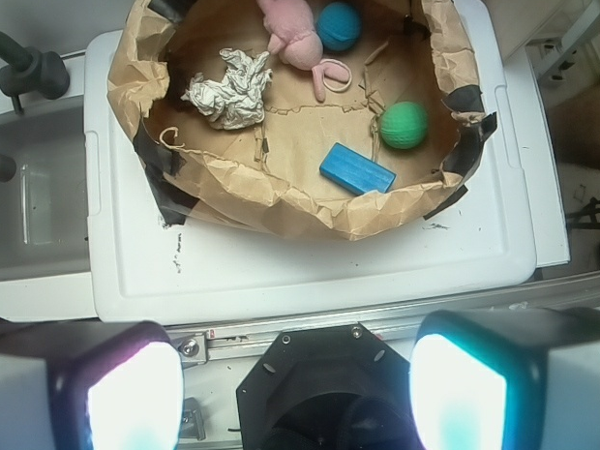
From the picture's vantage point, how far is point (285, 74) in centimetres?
31.4

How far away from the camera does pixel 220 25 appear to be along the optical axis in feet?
1.00

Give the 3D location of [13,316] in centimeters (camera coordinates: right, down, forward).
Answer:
(-31.8, 10.2, 31.4)

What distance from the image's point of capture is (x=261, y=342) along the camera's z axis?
302mm

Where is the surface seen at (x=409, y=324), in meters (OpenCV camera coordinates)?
(0.106, 0.095, 0.306)

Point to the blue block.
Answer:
(357, 168)

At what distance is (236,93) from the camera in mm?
271

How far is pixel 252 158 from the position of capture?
303 millimetres

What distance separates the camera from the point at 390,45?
0.30 metres

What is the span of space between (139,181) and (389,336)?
28.9 cm

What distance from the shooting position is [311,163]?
0.30 m

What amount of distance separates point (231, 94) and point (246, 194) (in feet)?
0.40

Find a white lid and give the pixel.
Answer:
[311, 262]

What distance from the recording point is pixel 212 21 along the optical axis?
300mm

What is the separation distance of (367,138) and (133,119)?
20.6 cm
